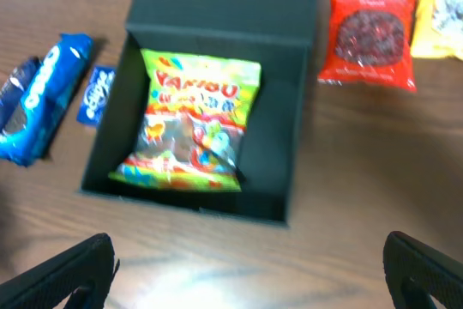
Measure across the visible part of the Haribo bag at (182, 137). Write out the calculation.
Physical size ≈ 15.7 cm
Endpoints: (174, 189), (197, 55)
Size in pixels = √((197 − 174)² + (189 − 55)²) = 136 px
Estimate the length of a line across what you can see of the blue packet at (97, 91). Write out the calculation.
Physical size ≈ 7.9 cm
Endpoints: (86, 125), (105, 67)
Size in pixels = √((105 − 86)² + (125 − 67)²) = 61 px
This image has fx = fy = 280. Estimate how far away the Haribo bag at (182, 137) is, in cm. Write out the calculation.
Depth = focal length × physical size / size in pixels = 280 × 15.7 / 136 = 32.3 cm
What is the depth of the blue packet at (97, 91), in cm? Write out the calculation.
Depth = focal length × physical size / size in pixels = 280 × 7.9 / 61 = 36.3 cm
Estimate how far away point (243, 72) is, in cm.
32.4
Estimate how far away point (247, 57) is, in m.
0.31
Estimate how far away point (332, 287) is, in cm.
29.3
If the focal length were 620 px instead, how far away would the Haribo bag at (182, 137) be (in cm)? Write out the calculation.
Depth = focal length × physical size / size in pixels = 620 × 15.7 / 136 = 71.6 cm
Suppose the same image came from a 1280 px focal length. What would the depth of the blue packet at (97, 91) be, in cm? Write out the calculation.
Depth = focal length × physical size / size in pixels = 1280 × 7.9 / 61 = 165.8 cm
